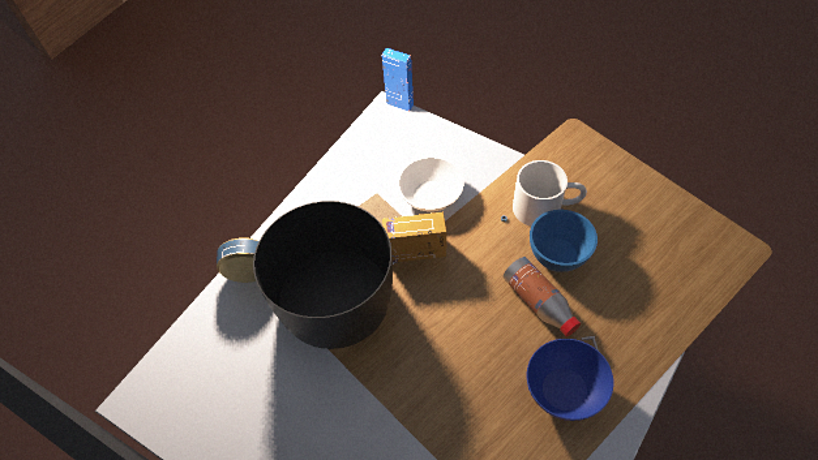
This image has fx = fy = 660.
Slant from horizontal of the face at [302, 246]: 83 degrees
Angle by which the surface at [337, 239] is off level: 82 degrees
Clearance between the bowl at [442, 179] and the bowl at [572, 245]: 13.5cm
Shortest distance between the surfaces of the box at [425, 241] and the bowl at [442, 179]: 3.2cm
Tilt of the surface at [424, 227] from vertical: 88 degrees
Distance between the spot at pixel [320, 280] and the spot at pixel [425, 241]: 18.1cm
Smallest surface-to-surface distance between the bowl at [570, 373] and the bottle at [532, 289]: 2.3cm
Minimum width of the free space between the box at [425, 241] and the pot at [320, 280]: 0.8cm
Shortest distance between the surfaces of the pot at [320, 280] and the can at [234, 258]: 1.1cm
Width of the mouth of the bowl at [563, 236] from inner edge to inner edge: 9.7cm
